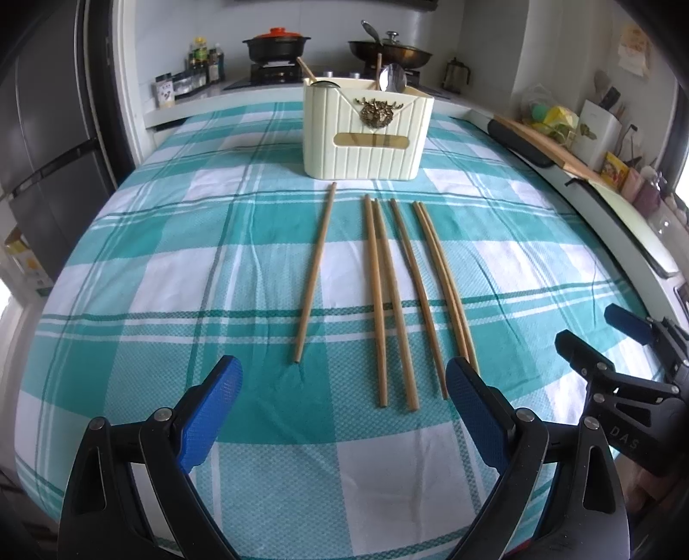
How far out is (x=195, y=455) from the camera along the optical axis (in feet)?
0.205

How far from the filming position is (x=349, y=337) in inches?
7.43

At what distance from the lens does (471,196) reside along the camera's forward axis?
1.128 ft

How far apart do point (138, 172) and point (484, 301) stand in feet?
1.887

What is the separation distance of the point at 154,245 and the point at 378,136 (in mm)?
292

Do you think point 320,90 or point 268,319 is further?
point 320,90

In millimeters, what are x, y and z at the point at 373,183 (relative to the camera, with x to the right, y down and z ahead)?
(41, -135, 334)

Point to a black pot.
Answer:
(276,45)

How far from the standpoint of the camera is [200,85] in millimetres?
693

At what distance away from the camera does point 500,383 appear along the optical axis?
167 mm

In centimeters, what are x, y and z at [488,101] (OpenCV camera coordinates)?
(61.6, -77.4, 79.5)

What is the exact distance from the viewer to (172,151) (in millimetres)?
411

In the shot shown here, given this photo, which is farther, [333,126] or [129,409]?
[333,126]

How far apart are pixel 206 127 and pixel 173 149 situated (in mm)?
133

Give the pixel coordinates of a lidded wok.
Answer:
(390, 52)

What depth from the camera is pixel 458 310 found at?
0.207 metres

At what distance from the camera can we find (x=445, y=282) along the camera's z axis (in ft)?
0.738

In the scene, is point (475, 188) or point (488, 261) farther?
point (475, 188)

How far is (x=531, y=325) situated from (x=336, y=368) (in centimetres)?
18.5

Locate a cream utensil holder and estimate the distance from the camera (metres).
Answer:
(366, 142), 0.296 metres
